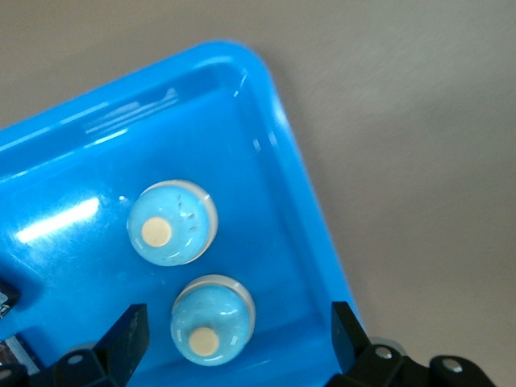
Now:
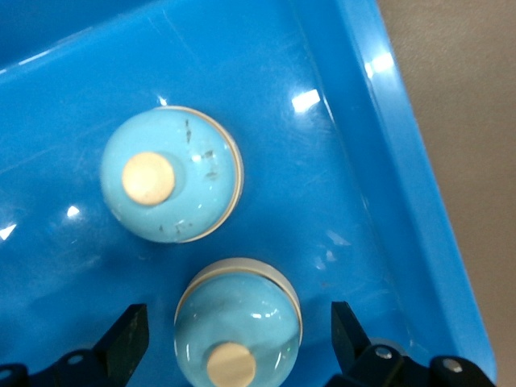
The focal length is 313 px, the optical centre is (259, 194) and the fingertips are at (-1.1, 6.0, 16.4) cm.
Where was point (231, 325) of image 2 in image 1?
[205, 317]
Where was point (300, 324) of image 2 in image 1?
[253, 318]
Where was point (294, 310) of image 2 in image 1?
[247, 308]
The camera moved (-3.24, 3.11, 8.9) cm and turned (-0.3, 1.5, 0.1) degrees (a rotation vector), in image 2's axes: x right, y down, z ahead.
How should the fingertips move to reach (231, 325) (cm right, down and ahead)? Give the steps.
In image 1: (205, 317)
Lens distortion: small
With the camera's turn undone = (205, 317) rotated by (0.3, -1.5, -0.1) degrees = (197, 316)
Disparity in x = 197 − 231 = -34 px
Pixels from centre = 197 − 259 = -62 px
Depth = (focal length × move right − pixels from centre × move ahead) / disparity = (313 × (-3.24) − (-62) × 8.9) / (-34) = (-1014.12 − (-551.8)) / (-34) = -462.32 / (-34) = 13.6 cm
Right of the camera = (x − centre x) × depth / focal length = (231 − 259) × 13.6 / 313 = -1.2 cm
Down from the camera = (y − centre y) × depth / focal length = (325 − 194) × 13.6 / 313 = 5.7 cm
Offset = (right, down, depth) − fingertips = (-1.2, 5.7, 13.6) − (-1.1, 6.0, 16.4) = (-0.1, -0.3, -2.8) cm
Between the fingers? maybe
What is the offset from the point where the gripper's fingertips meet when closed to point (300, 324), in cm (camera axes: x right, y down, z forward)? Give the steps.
In image 1: (253, 318)
Lens distortion: small
With the camera's turn undone = (253, 318) rotated by (0.3, -1.5, -0.1) degrees = (245, 316)
Disparity in x = 245 − 300 = -55 px
Pixels from centre = 245 − 259 = -14 px
Depth = (focal length × move right − pixels from centre × move ahead) / disparity = (313 × (-3.24) − (-14) × 8.9) / (-55) = (-1014.12 − (-124.6)) / (-55) = -889.52 / (-55) = 16.2 cm
Right of the camera = (x − centre x) × depth / focal length = (300 − 259) × 16.2 / 313 = 2.1 cm
Down from the camera = (y − centre y) × depth / focal length = (324 − 194) × 16.2 / 313 = 6.7 cm
Offset = (right, down, depth) − fingertips = (2.1, 6.7, 16.2) − (-1.1, 6.0, 16.4) = (3.2, 0.7, -0.2) cm
Between the fingers? maybe
